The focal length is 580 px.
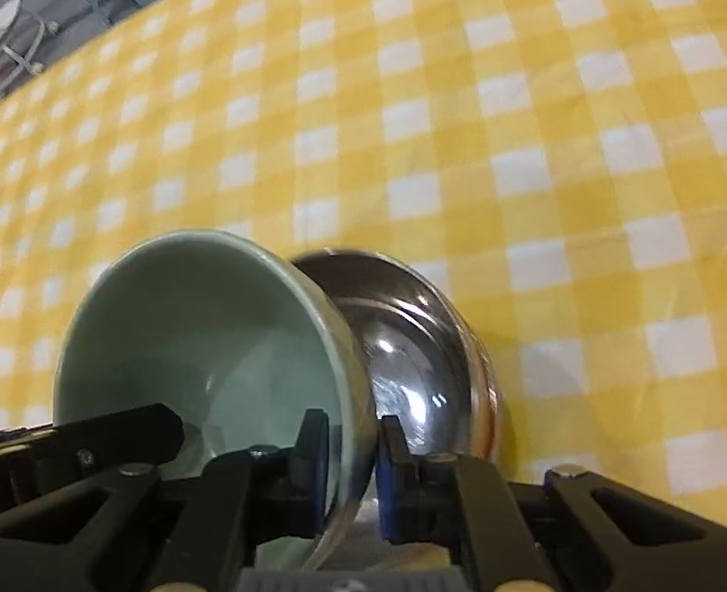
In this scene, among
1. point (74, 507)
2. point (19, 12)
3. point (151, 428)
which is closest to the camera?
point (74, 507)

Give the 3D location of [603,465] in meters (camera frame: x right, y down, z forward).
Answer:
(0.111, 0.078, 0.250)

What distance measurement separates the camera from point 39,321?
44.4cm

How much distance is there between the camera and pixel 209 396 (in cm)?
16.5

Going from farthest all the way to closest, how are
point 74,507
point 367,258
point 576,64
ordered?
point 576,64, point 367,258, point 74,507

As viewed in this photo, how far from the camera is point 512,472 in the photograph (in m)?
0.266

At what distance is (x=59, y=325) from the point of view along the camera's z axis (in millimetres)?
431

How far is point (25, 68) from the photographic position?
146.4cm

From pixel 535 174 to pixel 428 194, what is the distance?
0.063 meters

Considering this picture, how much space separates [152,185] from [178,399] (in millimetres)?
318

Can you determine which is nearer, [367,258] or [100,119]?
[367,258]

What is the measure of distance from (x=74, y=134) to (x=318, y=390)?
494 mm

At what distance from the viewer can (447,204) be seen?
32.8 cm

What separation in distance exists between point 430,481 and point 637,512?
0.035 m

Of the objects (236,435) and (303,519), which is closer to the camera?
(303,519)

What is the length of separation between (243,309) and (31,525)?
0.305ft

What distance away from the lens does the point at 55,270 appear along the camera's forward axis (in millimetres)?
457

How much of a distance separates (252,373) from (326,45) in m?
0.326

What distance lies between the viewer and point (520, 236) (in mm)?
304

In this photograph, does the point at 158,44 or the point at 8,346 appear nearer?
the point at 8,346

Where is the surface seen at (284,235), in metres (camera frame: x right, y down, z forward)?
(-0.049, -0.038, 0.367)

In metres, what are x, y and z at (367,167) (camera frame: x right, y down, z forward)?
(0.002, -0.079, 0.359)

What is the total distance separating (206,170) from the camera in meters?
0.417
